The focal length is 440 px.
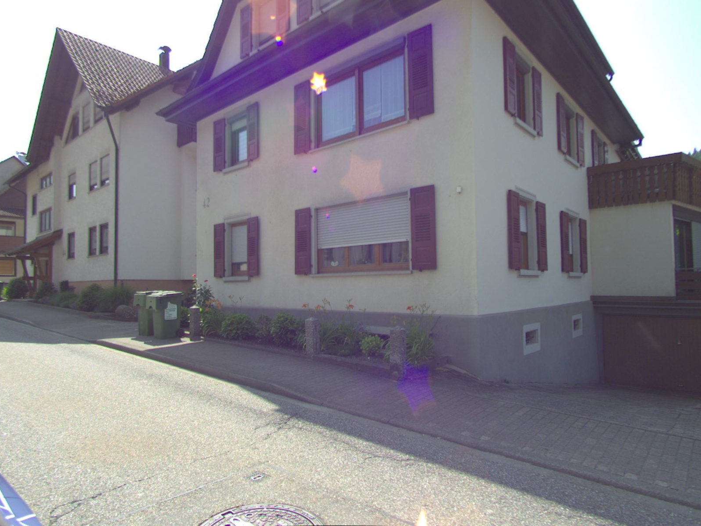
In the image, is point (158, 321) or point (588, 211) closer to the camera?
point (158, 321)

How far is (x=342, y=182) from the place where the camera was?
9.31 m

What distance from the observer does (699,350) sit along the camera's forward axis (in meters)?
11.9

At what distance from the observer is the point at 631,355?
12.8 m

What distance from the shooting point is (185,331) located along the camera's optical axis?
34.9 feet

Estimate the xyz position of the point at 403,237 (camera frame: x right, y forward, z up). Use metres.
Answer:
(1.01, 8.42, 0.48)

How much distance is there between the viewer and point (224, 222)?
1222 centimetres

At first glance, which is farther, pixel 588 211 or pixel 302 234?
pixel 588 211

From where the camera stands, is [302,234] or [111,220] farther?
[111,220]

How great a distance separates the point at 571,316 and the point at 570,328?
12.6 inches

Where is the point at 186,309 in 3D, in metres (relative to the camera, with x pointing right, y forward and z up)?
(-4.40, 11.60, -1.21)

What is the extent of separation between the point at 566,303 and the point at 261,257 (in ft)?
25.4

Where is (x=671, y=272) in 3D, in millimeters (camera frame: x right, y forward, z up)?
(8742, 12201, -260)

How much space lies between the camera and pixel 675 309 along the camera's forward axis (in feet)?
39.7

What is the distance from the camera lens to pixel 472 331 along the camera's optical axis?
23.9ft

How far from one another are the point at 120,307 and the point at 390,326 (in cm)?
1089

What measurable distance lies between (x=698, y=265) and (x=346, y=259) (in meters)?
9.61

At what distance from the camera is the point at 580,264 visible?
485 inches

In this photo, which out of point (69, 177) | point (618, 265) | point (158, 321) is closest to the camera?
point (158, 321)

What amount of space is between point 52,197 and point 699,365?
27.1 m

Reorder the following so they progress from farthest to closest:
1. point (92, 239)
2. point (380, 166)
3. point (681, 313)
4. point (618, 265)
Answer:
1. point (92, 239)
2. point (618, 265)
3. point (681, 313)
4. point (380, 166)

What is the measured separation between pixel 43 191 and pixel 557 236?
81.9 feet

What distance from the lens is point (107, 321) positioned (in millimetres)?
14391
